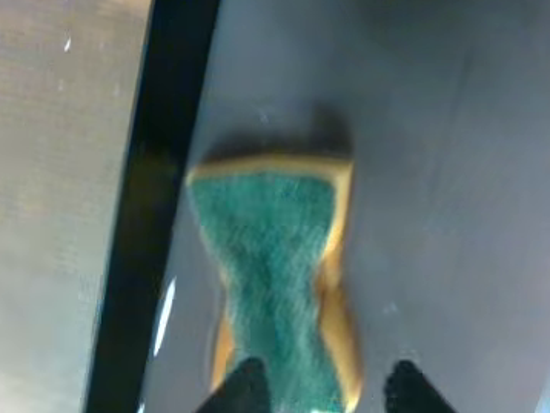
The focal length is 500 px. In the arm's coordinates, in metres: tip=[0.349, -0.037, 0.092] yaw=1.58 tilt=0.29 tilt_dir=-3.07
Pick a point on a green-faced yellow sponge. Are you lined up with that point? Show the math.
Green-faced yellow sponge: pixel (268, 198)
Spot straight below the gripper: (329, 258)
Gap right in the image ≈ -0.020 m
Gap up in the image ≈ 0.025 m
Image right, in the arm's axes = (cos(yaw), sin(yaw)) = (cos(1.58), sin(1.58)) = (-0.009, 1.000)
Image up, in the arm's axes = (-sin(yaw), cos(yaw)) = (-1.000, -0.009)
Move = gap right × image right + gap up × image up = -0.020 × (-0.009, 1.000) + 0.025 × (-1.000, -0.009) = (-0.025, -0.020) m
Target = tip + move = (0.349, -0.037) + (-0.025, -0.020) = (0.324, -0.057) m
Distance to move = √((-0.025)² + (-0.020)²) = 0.032 m
Lined up (within 0.02 m)? 0.032 ≥ 0.02, so no
